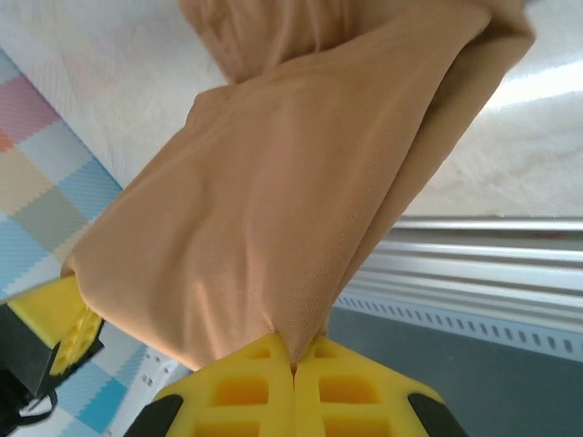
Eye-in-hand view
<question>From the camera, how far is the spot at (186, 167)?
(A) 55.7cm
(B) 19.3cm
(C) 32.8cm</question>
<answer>B</answer>
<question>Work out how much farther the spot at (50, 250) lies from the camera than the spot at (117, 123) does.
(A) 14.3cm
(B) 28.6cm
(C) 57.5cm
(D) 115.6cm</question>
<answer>A</answer>
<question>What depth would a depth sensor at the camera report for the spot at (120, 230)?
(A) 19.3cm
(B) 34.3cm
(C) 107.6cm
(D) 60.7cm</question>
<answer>A</answer>
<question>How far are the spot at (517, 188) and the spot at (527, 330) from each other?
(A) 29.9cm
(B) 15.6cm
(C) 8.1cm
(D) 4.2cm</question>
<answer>B</answer>
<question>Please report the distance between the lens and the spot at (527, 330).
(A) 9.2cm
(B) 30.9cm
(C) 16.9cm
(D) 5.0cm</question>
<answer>B</answer>
